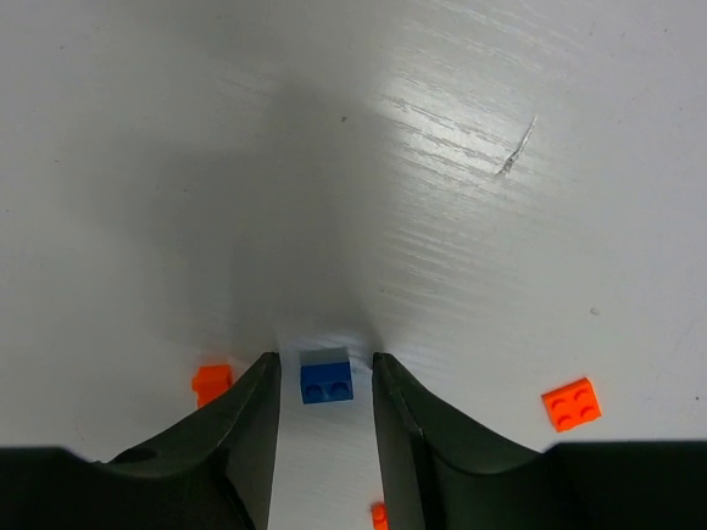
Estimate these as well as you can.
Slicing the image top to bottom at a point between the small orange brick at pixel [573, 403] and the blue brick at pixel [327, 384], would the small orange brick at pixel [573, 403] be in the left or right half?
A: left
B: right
B
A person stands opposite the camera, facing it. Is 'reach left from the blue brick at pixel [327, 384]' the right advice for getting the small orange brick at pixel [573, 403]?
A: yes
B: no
A
